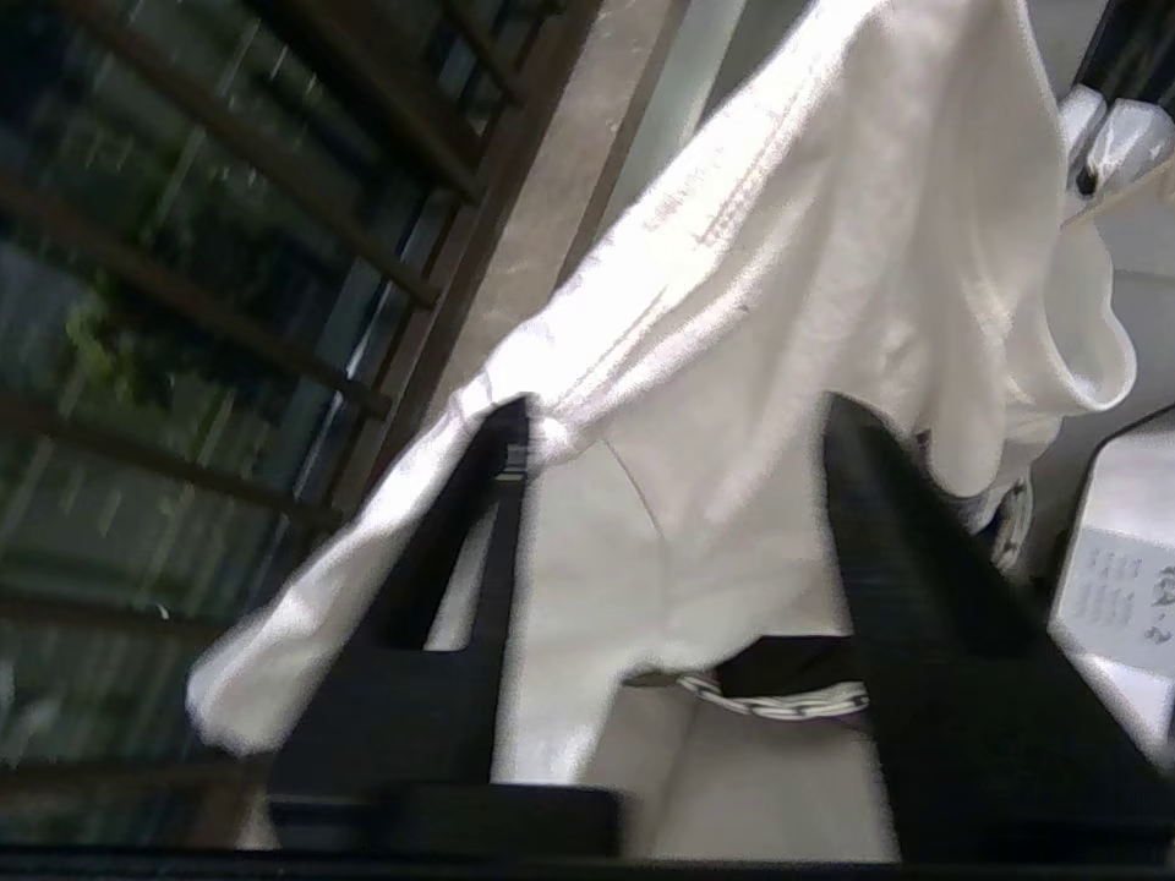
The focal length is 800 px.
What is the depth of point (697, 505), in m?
0.215
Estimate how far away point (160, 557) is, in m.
0.673
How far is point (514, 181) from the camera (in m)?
0.893
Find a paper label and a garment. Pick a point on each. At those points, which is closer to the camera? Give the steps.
Paper label: at (1130, 613), depth ≈ 61.0 cm
Garment: at (836, 258), depth ≈ 17.8 cm
Depths: 17.8 < 61.0
Answer: garment
